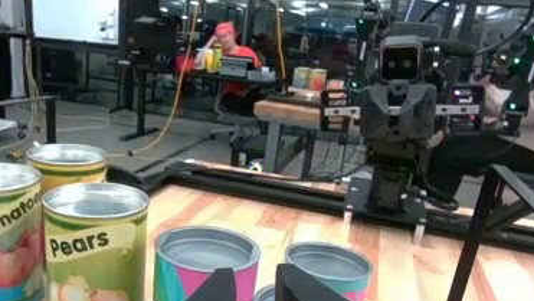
The Euclidean distance from the gripper fingertips to the pink-labelled can at [197, 249] is 19.6 cm.
